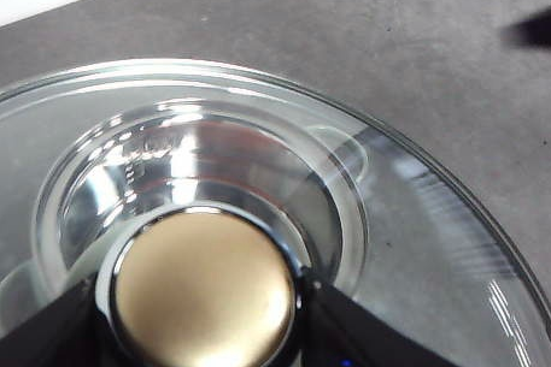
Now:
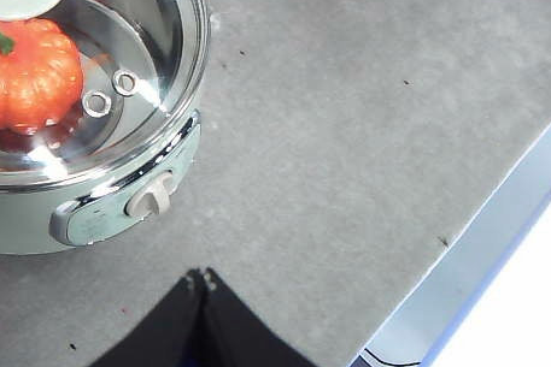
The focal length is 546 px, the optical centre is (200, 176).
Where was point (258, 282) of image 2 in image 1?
out of view
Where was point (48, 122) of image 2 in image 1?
hidden
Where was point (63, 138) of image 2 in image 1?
hidden
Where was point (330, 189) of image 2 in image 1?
out of view
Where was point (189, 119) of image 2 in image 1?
hidden
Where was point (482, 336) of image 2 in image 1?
out of view
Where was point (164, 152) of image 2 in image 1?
hidden
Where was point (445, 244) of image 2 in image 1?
out of view
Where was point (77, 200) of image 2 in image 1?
out of view
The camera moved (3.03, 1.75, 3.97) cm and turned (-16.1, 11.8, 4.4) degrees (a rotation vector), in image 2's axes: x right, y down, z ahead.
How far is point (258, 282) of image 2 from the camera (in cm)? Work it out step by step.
Match in image 1: out of view, so can't triangulate
Depth: about 43.4 cm
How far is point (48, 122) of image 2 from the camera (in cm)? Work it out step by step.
Match in image 1: hidden, so can't triangulate
Depth: about 37.1 cm
